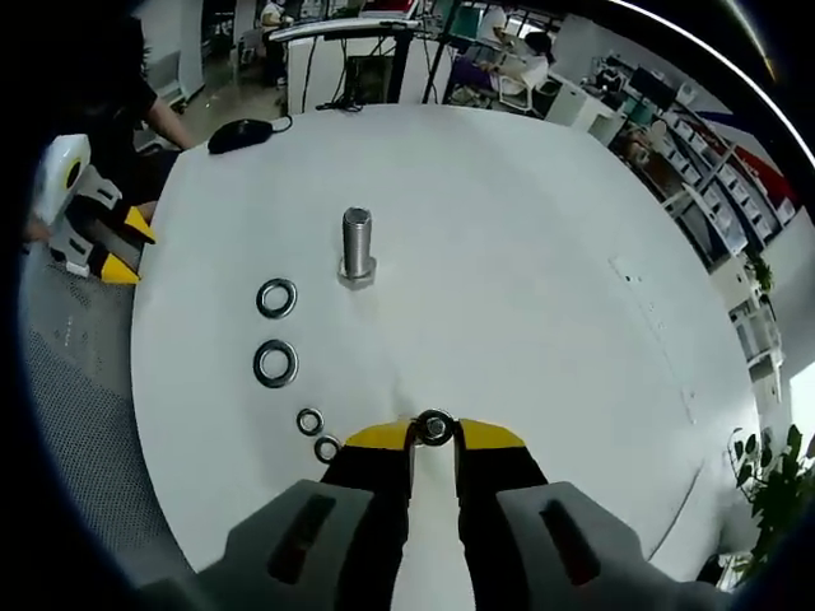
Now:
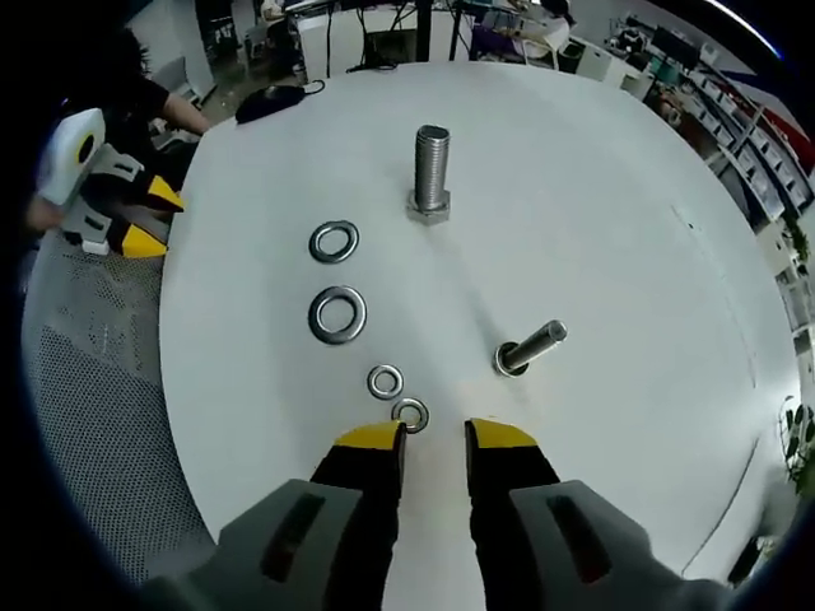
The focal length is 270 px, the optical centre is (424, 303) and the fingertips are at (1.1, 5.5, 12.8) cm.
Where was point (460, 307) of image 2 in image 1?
[375, 366]
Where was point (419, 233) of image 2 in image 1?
[347, 297]
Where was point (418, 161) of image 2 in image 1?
[345, 237]
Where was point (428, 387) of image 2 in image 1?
[343, 428]
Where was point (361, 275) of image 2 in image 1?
[296, 332]
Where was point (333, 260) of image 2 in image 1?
[275, 315]
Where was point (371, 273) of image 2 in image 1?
[304, 330]
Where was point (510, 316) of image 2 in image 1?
[420, 373]
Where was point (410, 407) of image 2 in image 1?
[328, 443]
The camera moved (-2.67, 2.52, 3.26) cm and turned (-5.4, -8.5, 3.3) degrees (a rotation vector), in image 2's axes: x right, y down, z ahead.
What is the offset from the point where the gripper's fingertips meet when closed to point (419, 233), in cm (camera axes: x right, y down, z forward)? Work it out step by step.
Same point in image 1: (347, 297)
Lens distortion: small
Corrected for the turn = (347, 297) rotated by (5.4, 8.5, -3.3) degrees = (388, 275)
Shift in y = 275 − 233 = 42 px
Pixels from centre = 275 − 303 = -28 px
Depth = (focal length × move down − pixels from centre × move ahead) / shift = (270 × 2.52 − (-28) × 3.26) / 42 = (680.4 − (-91.28)) / 42 = 771.68 / 42 = 18.4 cm
Right of the camera = (x − centre x) × depth / focal length = (419 − 424) × 18.4 / 270 = -0.3 cm
Down from the camera = (y − centre y) × depth / focal length = (233 − 303) × 18.4 / 270 = -4.8 cm
From the fingertips = (right, down, depth) − fingertips = (-0.3, -4.8, 18.4) − (1.1, 5.5, 12.8) = (-1.4, -10.3, 5.6) cm
Between the fingers? no
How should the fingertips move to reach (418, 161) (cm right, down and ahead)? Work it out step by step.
Same point in image 1: (345, 237)
Lens distortion: too large to triangulate
Estimated depth ≈ 14.2 cm
Right of the camera ≈ -0.3 cm
Down from the camera ≈ -8.3 cm
From the fingertips = (right, down, depth) − fingertips = (-0.3, -8.3, 14.2) − (1.1, 5.5, 12.8) = (-1.4, -13.8, 1.4) cm
Between the fingers? no
